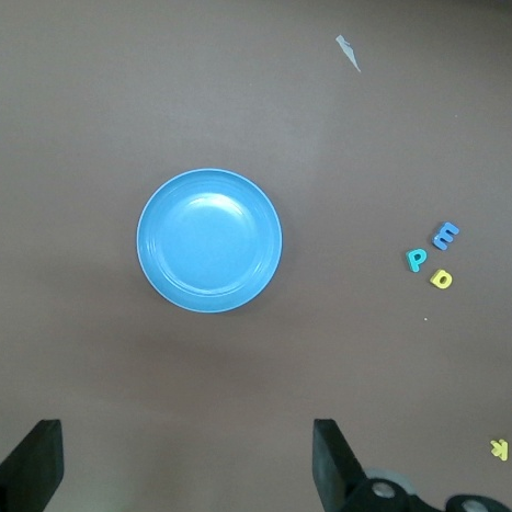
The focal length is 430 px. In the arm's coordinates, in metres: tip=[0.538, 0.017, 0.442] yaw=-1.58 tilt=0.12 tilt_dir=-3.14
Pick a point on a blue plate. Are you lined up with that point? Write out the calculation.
Blue plate: at (208, 230)
Where the gripper would land: (208, 248)
Error right in the picture ≈ 0.002 m
Error up in the picture ≈ 0.025 m
Picture right, in the arm's axes = (cos(yaw), sin(yaw)) = (cos(-1.58), sin(-1.58)) = (-0.009, -1.000)
Picture up, in the arm's axes = (-sin(yaw), cos(yaw)) = (1.000, -0.009)
Move = error right × picture right + error up × picture up = 0.002 × (-0.009, -1.000) + 0.025 × (1.000, -0.009) = (0.025, -0.002) m
Target = tip + move = (0.538, 0.017) + (0.025, -0.002) = (0.563, 0.015) m
Distance to move = √(0.025² + (-0.002)²) = 0.025 m
Lined up (within 0.02 m)? 0.025 ≥ 0.02, so no
